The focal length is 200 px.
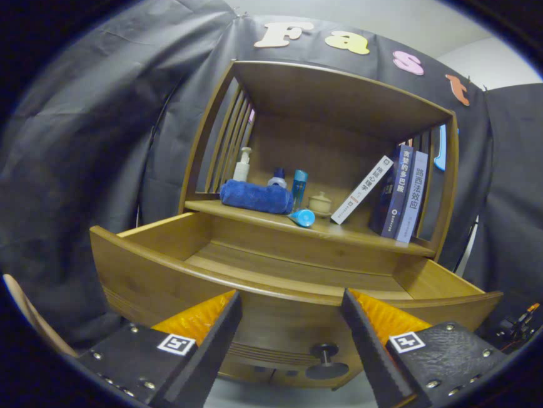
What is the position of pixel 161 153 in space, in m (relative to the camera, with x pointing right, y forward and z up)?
(-0.424, 0.679, 0.223)

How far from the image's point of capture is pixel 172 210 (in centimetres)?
69.6

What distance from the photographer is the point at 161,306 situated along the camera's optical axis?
149 millimetres

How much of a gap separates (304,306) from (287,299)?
0.60 inches

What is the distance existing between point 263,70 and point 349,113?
29.0 centimetres

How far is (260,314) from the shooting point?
140 mm

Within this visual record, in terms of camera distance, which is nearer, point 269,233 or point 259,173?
point 269,233

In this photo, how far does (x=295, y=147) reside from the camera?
0.687m

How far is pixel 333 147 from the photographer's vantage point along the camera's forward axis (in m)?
0.672

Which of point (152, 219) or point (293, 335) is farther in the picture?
point (152, 219)

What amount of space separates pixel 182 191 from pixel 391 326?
392 millimetres

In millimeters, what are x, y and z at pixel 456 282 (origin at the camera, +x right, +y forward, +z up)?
(315, 218, -152)

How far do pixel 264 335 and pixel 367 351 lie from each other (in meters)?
0.101

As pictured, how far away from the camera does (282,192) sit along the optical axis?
0.475 m

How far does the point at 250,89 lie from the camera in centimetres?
50.7

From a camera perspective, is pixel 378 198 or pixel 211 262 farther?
pixel 378 198

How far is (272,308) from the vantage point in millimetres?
138

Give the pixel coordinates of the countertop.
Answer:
(340,232)

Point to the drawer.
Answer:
[265, 282]
